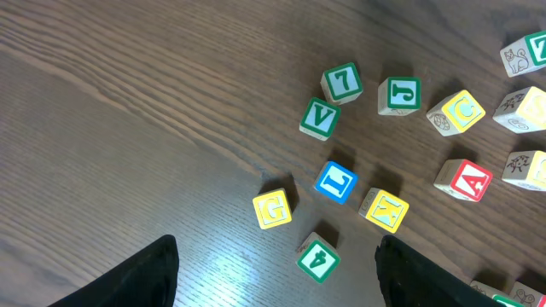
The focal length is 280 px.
Query: Turn the image a quarter turn counterclockwise. Which of the yellow block at x=271, y=207 or the cube at x=457, y=112 would then be further right?
A. the cube
B. the yellow block
Result: B
Query: Scanning the photo from the right edge inward, does the cube at x=457, y=112 show up later than the yellow block at x=271, y=207?
A. yes
B. no
Result: B
Query: Gust hitting the cube at x=457, y=112 on its centre-facing side: would it move right or left in the photo?
A. right
B. left
Result: A
Query: If the photo were read like a map with north at the top, which of the cube at x=457, y=112 or the yellow block at x=271, y=207 would be further south?
A. the cube
B. the yellow block
Result: B
